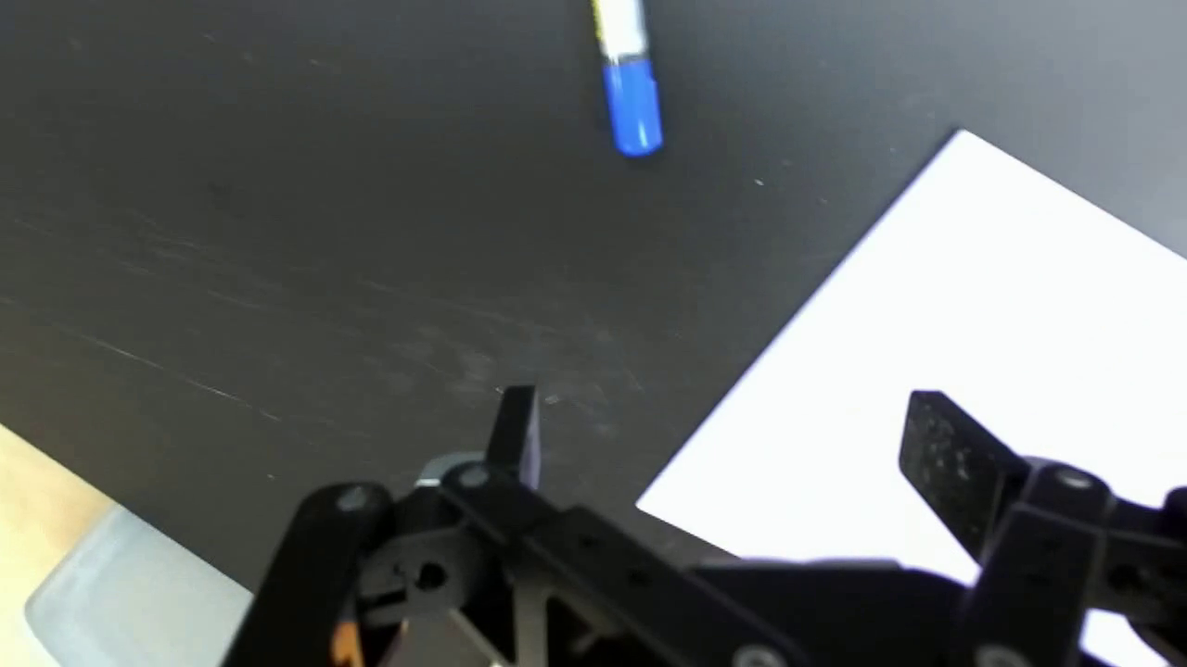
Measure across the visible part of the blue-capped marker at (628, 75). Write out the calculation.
True size ~ 1.8 cm
Edges: (604, 80), (651, 72)
Size in the image = sqrt((651 - 604)**2 + (80 - 72)**2) = 48 px
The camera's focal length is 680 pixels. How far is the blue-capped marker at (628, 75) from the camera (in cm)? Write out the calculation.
Distance from the camera = focal length * true size / size in the image = 680 * 1.8 / 48 = 25.5 cm
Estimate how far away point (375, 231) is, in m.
0.34
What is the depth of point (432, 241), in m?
0.33
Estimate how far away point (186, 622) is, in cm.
50.7
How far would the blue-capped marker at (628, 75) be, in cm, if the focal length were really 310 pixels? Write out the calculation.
Distance from the camera = focal length * true size / size in the image = 310 * 1.8 / 48 = 11.6 cm
